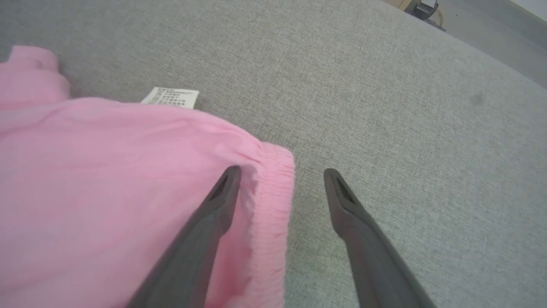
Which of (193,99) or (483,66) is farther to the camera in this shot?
(483,66)

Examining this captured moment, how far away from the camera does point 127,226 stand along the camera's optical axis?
11.0 cm

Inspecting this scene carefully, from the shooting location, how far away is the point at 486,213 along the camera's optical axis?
0.464ft

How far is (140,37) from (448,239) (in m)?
0.25

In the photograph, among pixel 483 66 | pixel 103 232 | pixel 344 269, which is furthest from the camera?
pixel 483 66

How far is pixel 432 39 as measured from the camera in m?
0.17

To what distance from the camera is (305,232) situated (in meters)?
0.13

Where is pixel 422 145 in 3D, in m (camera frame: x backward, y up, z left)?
(-0.147, 0.005, -0.104)

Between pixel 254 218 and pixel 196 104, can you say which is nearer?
pixel 254 218

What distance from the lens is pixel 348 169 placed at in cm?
13.9

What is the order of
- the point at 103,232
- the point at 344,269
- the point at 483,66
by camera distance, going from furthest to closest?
the point at 483,66 > the point at 344,269 > the point at 103,232

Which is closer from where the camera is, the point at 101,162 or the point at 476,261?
the point at 101,162

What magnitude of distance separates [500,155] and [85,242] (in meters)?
0.27

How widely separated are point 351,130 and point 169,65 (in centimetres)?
13.1

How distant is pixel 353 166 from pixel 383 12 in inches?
5.30

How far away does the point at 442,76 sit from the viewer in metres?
0.16

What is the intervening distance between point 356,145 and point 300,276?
0.296 feet

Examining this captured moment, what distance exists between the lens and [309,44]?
0.15 metres

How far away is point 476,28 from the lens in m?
0.55

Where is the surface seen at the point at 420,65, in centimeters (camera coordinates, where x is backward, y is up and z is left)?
(-15.9, 6.6, -11.3)

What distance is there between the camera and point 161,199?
0.375 feet

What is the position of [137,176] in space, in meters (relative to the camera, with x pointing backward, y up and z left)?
(-0.116, -0.013, 0.075)

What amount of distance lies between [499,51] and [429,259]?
734 millimetres
